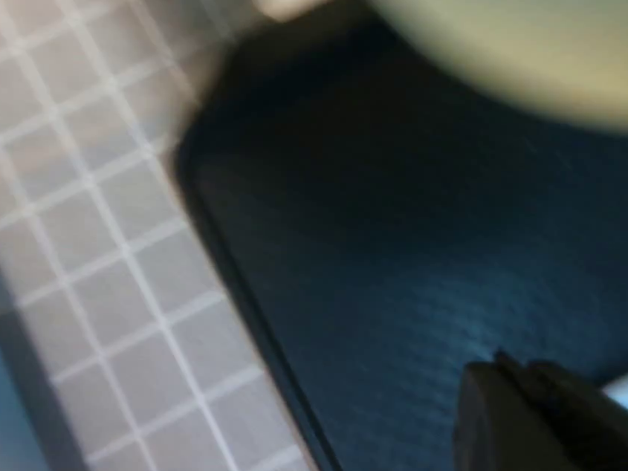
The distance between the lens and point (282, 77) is 40.0 cm.
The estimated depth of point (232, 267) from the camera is 39.7 cm.
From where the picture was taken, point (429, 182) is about 41.1 cm away.
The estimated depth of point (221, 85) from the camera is 39.8 cm.
